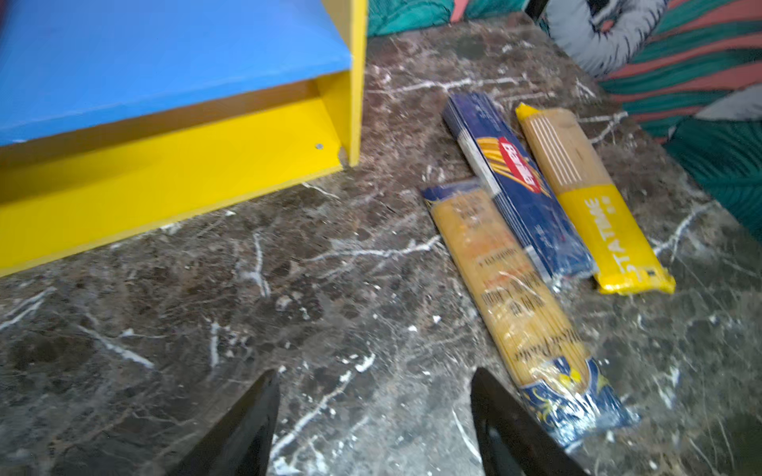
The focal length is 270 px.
Edge to edge, how wide is the spaghetti bag at <567, 394>? Roughly is fine. Tell me briefly. The spaghetti bag at <567, 394>: about 7 centimeters.
what is distance of the spaghetti bag at <567, 394> to the camera
Roughly is fine. Tell me briefly. Its depth is about 24 centimeters.
